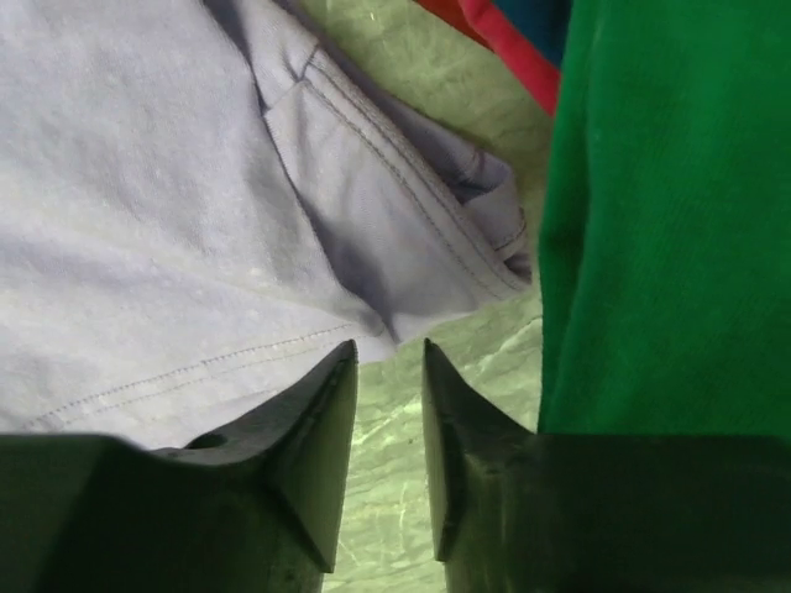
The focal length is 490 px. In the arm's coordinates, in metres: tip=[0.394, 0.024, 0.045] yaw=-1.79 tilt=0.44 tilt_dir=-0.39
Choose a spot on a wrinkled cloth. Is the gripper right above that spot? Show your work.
Wrinkled cloth: at (226, 209)
Where the gripper would land: (386, 331)
Error right in the picture ≈ -0.046 m
Error up in the picture ≈ 0.042 m
Picture right, in the arm's axes = (cos(yaw), sin(yaw)) = (cos(-1.79), sin(-1.79)) = (-0.217, -0.976)
Picture up, in the arm's axes = (-sin(yaw), cos(yaw)) = (0.976, -0.217)
Move = error right × picture right + error up × picture up = -0.046 × (-0.217, -0.976) + 0.042 × (0.976, -0.217) = (0.051, 0.036) m
Target = tip + move = (0.394, 0.024) + (0.051, 0.036) = (0.445, 0.060) m
Length of the move = √(0.051² + 0.036²) = 0.062 m
Lined up (within 0.02 m)? 0.062 ≥ 0.02, so no
